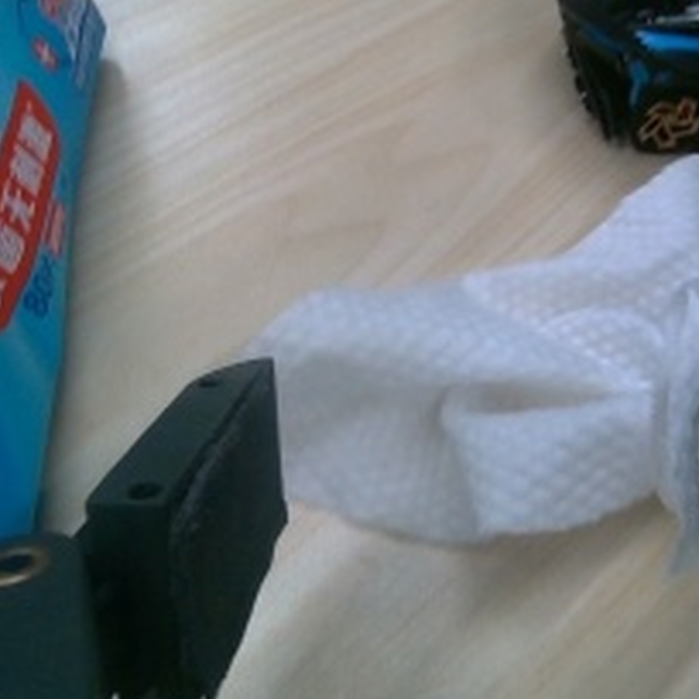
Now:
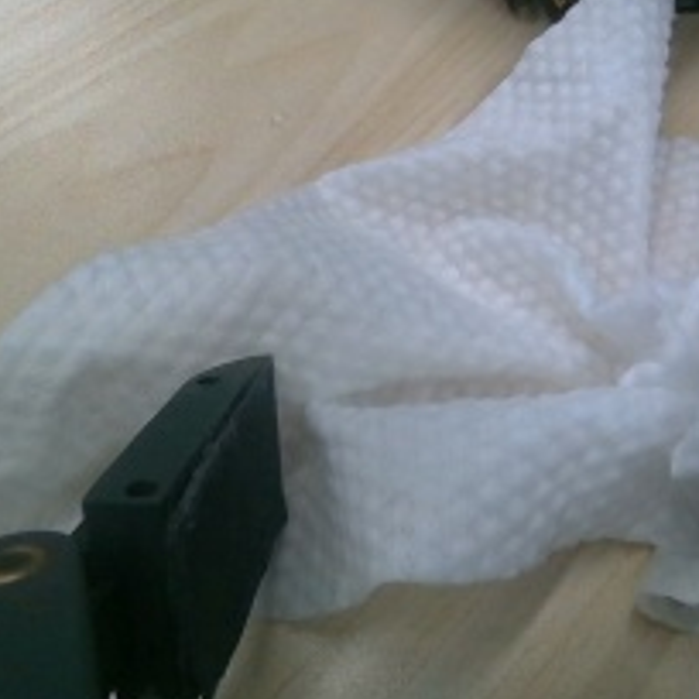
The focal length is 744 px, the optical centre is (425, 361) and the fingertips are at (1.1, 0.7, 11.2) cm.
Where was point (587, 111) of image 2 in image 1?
[665, 244]
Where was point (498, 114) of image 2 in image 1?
[601, 243]
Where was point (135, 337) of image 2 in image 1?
[348, 343]
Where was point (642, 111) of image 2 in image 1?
out of view
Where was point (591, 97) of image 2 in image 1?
[667, 235]
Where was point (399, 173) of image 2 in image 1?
[525, 277]
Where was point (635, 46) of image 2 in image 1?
[698, 205]
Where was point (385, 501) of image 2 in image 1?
[475, 477]
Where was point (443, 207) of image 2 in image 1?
[553, 303]
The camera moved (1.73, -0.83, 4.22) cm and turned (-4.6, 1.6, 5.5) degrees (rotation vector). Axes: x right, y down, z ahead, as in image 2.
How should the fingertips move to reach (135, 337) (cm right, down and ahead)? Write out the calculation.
Match in image 1: (348, 343)
Lens distortion: small
Corrected for the turn = (348, 343) rotated by (4.6, -1.6, -5.5) degrees = (322, 291)
Disparity in x = 322 - 135 = 187 px
Pixels from centre = 322 - 425 = -103 px
Depth = (focal length * move right - pixels from centre * move ahead) / disparity = (744 * 1.73 - (-103) * 4.22) / 187 = (1287.12 - (-434.66)) / 187 = 1721.78 / 187 = 9.2 cm
Right of the camera = (x - centre x) * depth / focal length = (135 - 425) * 9.2 / 744 = -3.6 cm
Down from the camera = (y - centre y) * depth / focal length = (337 - 361) * 9.2 / 744 = -0.3 cm
Offset = (right, down, depth) - fingertips = (-3.6, -0.3, 9.2) - (1.1, 0.7, 11.2) = (-4.7, -1.0, -2.0) cm
Is that point where the fingertips would close? maybe
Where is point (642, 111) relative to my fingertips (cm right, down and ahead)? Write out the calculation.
Match in image 1: out of view, so can't triangulate
Estimated depth: about 11.1 cm
Right of the camera = (x - centre x) * depth / focal length = (642 - 425) * 11.1 / 744 = 3.2 cm
Down from the camera = (y - centre y) * depth / focal length = (111 - 361) * 11.1 / 744 = -3.7 cm
Offset = (right, down, depth) - fingertips = (3.2, -3.7, 11.1) - (1.1, 0.7, 11.2) = (2.1, -4.4, -0.1) cm
Is that point where the fingertips would close? no
